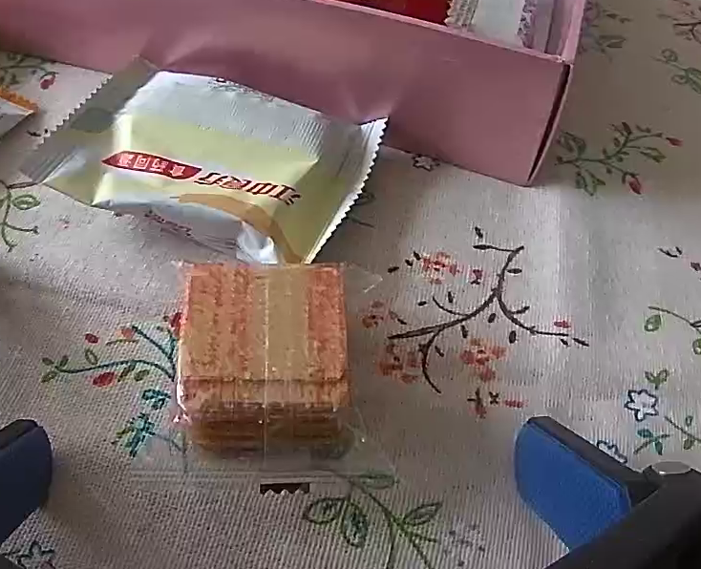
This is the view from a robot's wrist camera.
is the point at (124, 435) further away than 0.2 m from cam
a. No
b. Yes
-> a
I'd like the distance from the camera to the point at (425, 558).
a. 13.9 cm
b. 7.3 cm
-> a
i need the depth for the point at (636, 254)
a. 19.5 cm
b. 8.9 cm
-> a
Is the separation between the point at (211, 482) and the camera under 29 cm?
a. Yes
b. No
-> a
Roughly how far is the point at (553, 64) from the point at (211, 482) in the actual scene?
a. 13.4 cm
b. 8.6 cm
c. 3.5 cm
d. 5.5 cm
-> a
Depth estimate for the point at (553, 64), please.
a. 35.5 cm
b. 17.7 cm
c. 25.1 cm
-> b
